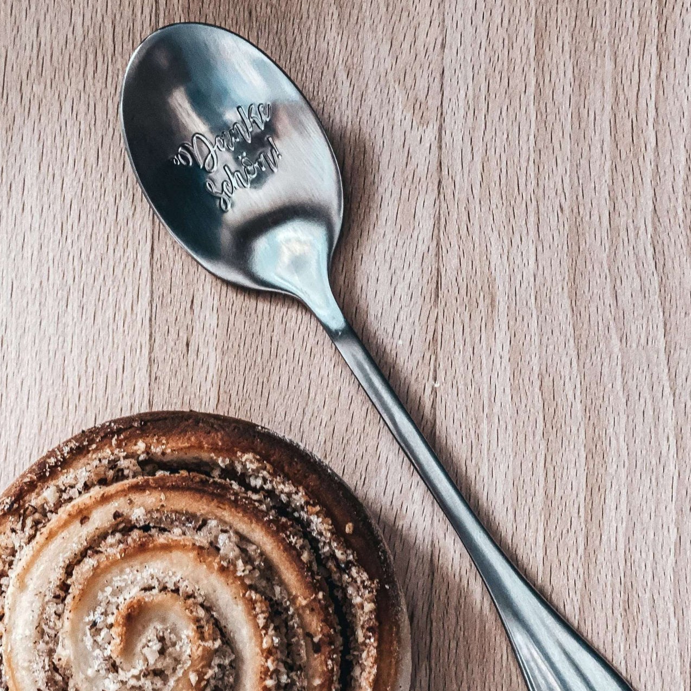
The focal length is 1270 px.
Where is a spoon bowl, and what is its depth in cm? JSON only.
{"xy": [234, 158], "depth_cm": 22.4}
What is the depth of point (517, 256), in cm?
22.4
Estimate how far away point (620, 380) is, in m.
0.221
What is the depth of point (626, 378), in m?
0.221
